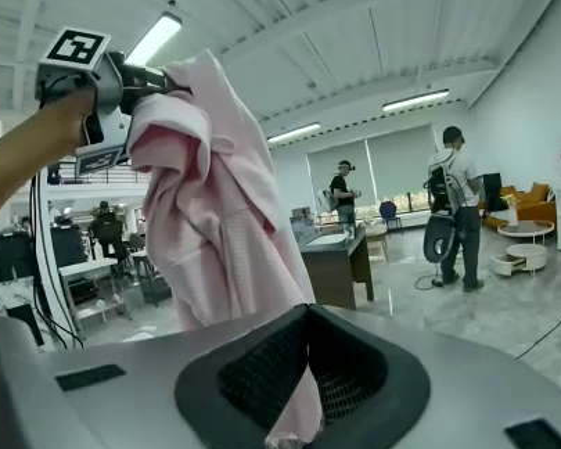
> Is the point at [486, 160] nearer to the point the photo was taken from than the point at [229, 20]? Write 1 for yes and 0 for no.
0
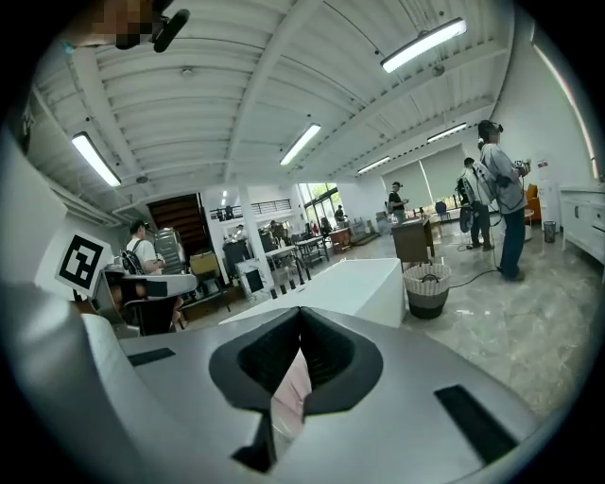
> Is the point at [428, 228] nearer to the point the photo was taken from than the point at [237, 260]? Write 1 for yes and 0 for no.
1
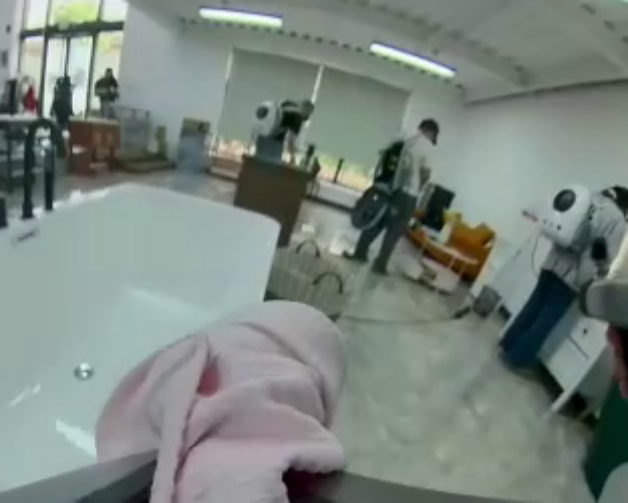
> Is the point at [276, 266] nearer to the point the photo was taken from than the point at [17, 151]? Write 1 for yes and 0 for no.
1
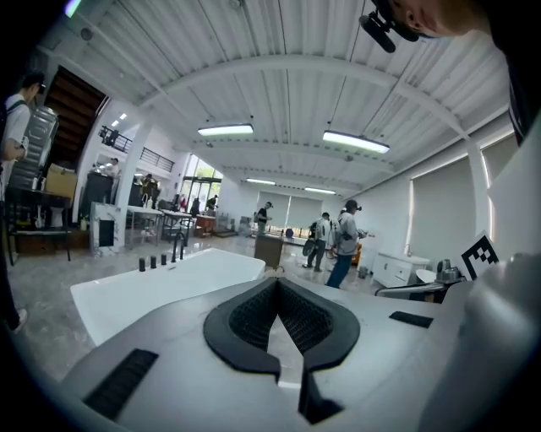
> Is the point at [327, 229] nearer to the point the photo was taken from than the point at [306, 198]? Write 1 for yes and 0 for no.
1
